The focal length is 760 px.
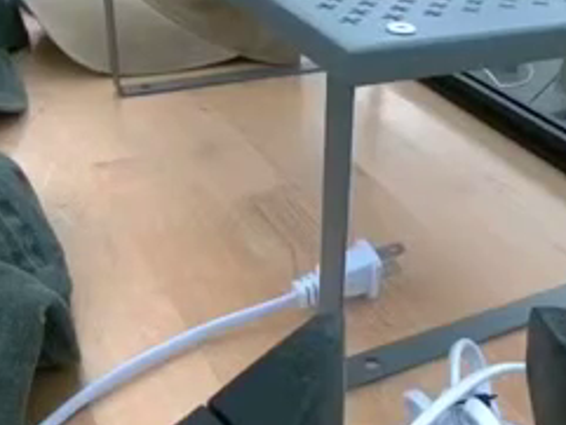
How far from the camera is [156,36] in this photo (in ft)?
1.907

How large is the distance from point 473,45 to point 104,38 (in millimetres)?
388

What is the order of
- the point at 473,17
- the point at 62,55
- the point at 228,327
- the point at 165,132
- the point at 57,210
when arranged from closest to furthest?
the point at 473,17 < the point at 228,327 < the point at 57,210 < the point at 165,132 < the point at 62,55

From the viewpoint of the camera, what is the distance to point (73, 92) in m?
0.521

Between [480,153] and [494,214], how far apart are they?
2.88 inches

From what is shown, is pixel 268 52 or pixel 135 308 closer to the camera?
pixel 135 308

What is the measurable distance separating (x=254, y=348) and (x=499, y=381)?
0.326ft

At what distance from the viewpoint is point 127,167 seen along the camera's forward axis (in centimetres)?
43.6

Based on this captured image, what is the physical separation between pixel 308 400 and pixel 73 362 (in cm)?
23.8

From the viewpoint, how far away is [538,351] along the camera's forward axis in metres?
0.097

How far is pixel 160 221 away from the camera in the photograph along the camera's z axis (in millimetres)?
390

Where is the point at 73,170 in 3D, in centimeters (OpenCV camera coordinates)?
(-11.3, -2.3, 43.0)

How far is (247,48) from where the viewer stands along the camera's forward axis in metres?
0.591

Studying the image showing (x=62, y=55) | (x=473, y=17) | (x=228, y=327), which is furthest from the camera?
(x=62, y=55)

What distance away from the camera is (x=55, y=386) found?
0.292 m

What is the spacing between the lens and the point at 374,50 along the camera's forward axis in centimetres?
22.6

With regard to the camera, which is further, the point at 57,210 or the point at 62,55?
the point at 62,55

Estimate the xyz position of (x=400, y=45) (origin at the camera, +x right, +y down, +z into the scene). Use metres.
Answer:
(0.036, -0.051, 0.228)

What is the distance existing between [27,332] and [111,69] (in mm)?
320

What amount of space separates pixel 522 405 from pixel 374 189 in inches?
6.77

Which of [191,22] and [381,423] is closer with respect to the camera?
[381,423]

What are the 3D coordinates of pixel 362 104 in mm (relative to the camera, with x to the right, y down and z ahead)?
(57, -76, 529)

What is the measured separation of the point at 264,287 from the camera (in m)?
0.348
